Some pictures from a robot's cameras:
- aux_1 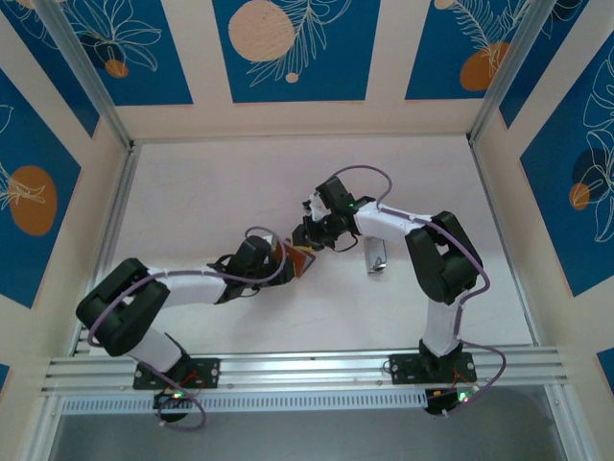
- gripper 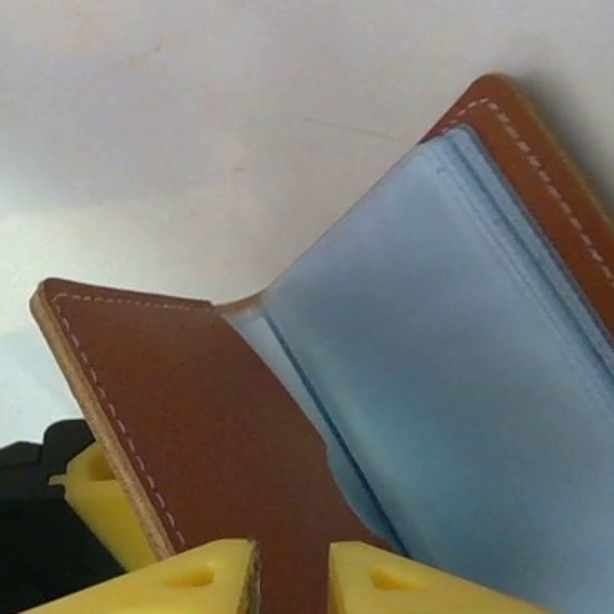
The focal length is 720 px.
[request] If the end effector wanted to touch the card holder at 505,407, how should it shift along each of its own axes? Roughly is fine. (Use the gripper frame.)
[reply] 4 centimetres to the right, 0 centimetres up, 4 centimetres forward
